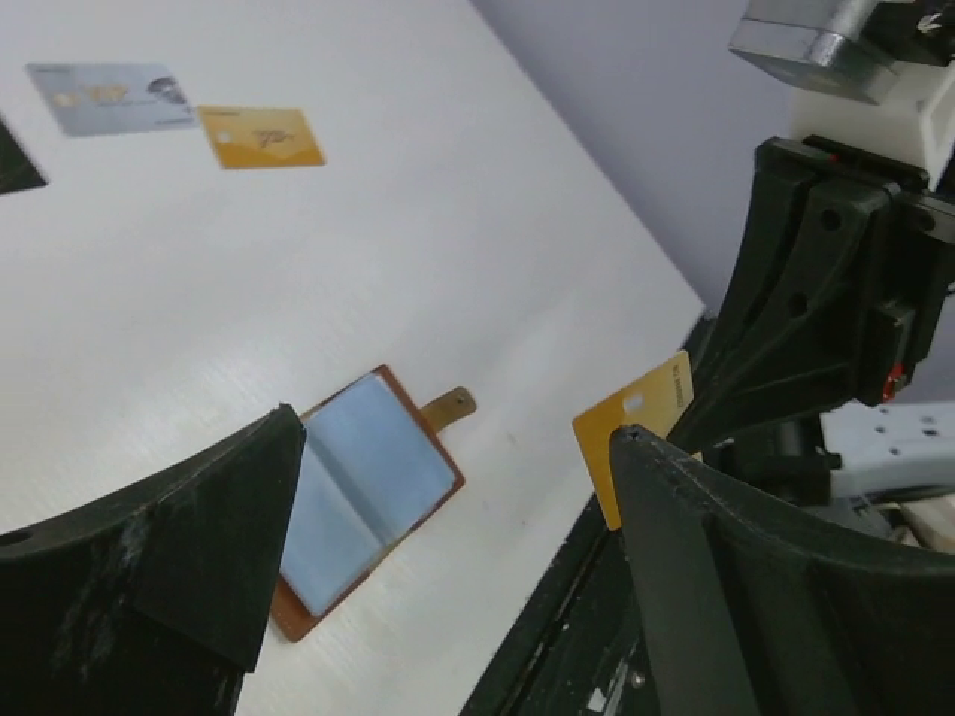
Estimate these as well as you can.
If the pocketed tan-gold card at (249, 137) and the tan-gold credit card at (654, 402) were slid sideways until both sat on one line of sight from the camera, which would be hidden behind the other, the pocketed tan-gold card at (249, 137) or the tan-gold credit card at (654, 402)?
the pocketed tan-gold card

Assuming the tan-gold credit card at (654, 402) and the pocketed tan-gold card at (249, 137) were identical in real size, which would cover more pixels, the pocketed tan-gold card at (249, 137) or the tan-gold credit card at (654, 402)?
the tan-gold credit card

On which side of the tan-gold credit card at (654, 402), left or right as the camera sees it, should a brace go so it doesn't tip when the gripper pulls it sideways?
left

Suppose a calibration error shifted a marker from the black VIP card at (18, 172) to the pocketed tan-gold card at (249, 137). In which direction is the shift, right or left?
right

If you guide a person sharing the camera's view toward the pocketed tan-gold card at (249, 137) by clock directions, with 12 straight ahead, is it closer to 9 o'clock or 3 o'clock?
9 o'clock

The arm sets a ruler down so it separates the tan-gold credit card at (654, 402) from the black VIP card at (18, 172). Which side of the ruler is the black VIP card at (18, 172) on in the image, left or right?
left

